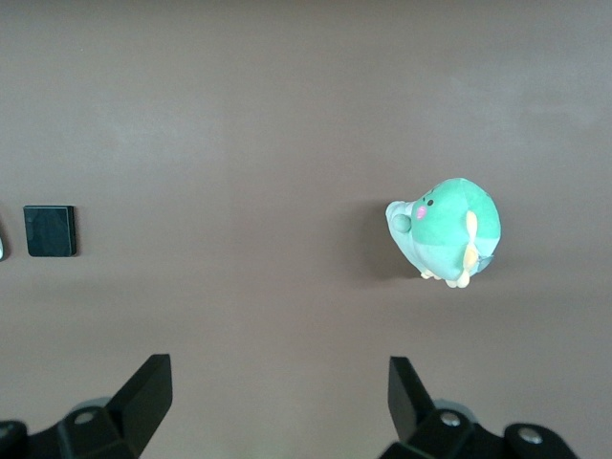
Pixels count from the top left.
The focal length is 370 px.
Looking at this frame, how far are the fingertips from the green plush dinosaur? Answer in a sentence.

Measured from the fingertips, the green plush dinosaur is 32.3 cm away.

